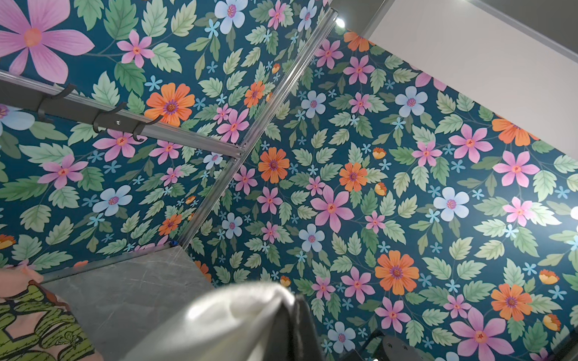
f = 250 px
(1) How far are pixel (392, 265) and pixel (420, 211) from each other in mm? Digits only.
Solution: 170
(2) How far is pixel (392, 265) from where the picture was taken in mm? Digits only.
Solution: 737
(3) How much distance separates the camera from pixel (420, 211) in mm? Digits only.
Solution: 711
